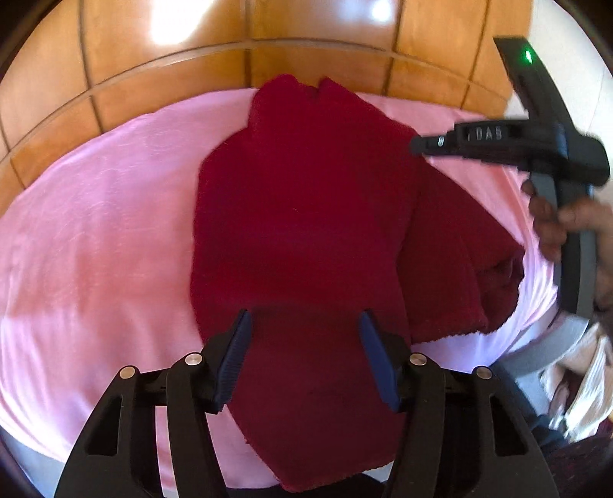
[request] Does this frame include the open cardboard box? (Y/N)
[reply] N.
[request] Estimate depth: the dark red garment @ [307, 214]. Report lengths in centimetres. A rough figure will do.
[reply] It's 14 cm away.
